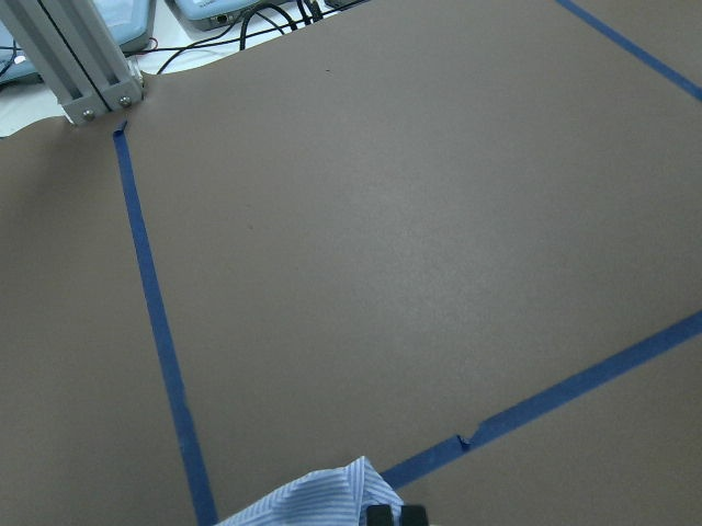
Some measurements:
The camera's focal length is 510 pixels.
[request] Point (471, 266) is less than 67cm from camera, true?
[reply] Yes
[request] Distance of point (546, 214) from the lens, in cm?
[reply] The camera is 31.4cm from point (546, 214).
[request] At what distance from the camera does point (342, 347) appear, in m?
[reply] That's 0.278m.
